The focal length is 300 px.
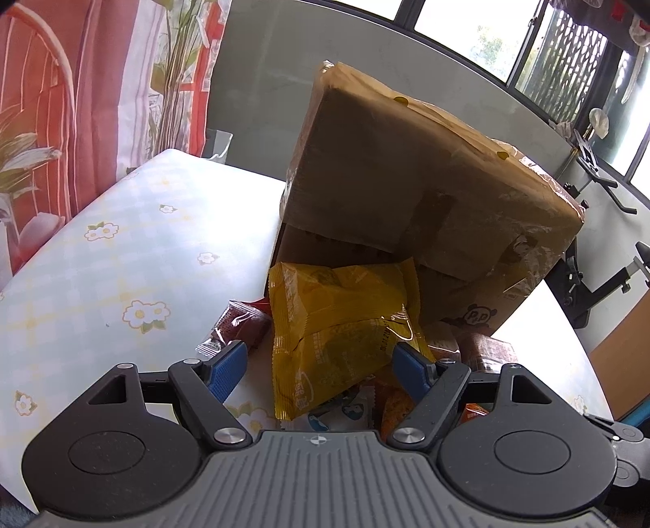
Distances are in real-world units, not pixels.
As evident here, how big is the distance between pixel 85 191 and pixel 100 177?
41 mm

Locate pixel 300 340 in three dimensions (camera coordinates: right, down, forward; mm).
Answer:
(-11, 41, 189)

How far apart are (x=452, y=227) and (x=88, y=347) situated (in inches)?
12.84

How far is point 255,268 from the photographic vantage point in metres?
0.335

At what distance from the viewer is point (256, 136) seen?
138.2cm

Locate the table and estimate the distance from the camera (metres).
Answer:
(121, 252), 0.285 metres

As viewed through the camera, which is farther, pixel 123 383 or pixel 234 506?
pixel 123 383

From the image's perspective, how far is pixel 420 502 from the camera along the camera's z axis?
0.040 meters

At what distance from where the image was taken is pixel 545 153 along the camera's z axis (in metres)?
1.403

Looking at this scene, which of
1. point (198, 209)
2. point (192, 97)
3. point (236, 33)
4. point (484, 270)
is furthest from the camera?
point (236, 33)

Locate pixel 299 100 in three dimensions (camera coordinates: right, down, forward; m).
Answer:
(-0.092, -0.832, 1.268)

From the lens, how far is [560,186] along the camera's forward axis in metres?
0.266

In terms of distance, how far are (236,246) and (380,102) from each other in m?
0.240

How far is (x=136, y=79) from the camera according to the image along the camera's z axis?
35.1 centimetres

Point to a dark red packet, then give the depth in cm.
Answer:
(239, 325), 26.4 cm

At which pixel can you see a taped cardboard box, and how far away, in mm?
(426, 179), 209 mm

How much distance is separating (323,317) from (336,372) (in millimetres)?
35

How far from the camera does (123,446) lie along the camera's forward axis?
0.162 ft

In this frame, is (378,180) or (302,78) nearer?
(378,180)

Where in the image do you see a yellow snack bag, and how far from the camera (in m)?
[337,325], 0.180 m

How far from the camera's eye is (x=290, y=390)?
0.592 feet
